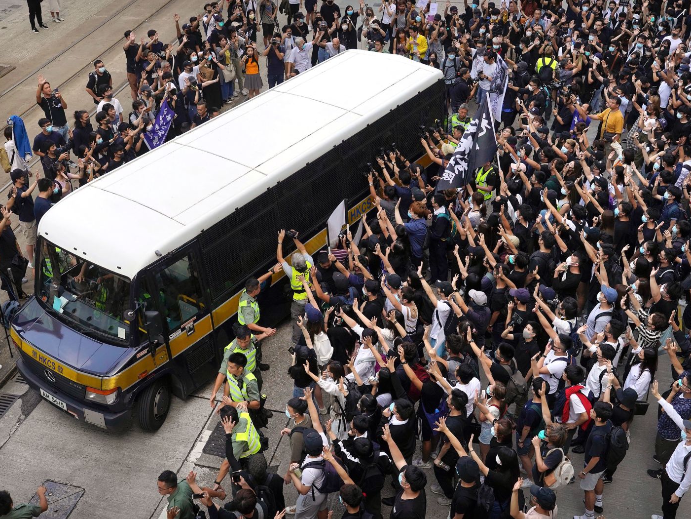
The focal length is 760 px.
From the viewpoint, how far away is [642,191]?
37.0 feet

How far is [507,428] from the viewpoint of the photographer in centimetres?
728

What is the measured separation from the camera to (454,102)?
16.3 metres

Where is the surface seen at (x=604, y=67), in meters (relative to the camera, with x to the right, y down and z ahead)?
(5.80, -4.29, 16.92)

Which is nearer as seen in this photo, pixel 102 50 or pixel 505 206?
pixel 505 206

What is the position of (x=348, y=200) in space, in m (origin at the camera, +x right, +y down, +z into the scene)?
(0.05, -0.94, 12.08)

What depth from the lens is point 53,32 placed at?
2277 centimetres

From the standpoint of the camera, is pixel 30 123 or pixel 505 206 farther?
pixel 30 123

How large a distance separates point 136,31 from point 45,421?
51.9 ft

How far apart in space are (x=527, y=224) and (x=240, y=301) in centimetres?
431

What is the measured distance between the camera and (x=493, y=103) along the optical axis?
15544 mm

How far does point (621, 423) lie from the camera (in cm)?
803

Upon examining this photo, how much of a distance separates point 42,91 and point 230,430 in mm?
9964

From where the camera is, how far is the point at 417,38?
18436 millimetres

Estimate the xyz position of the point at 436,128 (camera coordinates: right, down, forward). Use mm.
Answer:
(1660, -2391, 13811)

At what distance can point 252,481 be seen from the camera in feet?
23.2

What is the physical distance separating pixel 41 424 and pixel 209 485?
262 centimetres

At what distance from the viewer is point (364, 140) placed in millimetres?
12015

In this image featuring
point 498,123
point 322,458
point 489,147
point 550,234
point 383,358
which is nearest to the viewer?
point 322,458

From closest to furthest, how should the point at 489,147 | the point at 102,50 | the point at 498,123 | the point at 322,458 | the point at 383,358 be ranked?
the point at 322,458 < the point at 383,358 < the point at 489,147 < the point at 498,123 < the point at 102,50

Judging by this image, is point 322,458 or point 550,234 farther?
point 550,234

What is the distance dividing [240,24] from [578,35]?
27.8 feet

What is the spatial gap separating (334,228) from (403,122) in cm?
272
